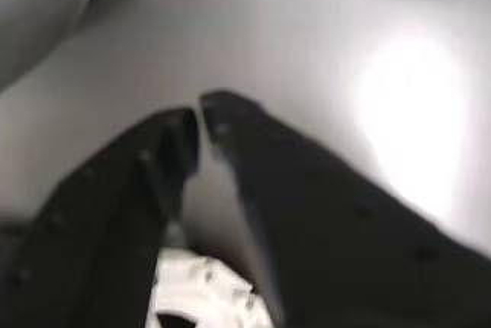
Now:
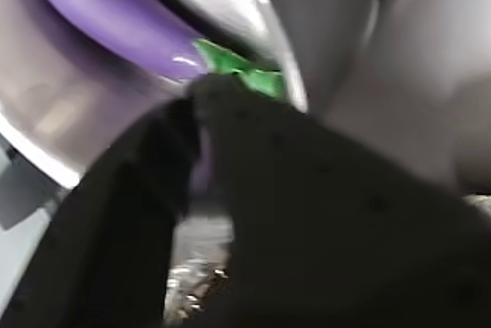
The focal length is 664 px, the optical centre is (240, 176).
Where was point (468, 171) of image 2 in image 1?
[196, 219]
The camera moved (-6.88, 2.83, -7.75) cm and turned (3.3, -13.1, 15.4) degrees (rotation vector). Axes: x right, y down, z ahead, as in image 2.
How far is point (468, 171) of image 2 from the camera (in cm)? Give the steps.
Same point in image 1: (196, 219)
Lens distortion: too large to triangulate
Estimated depth ≈ 31.3 cm
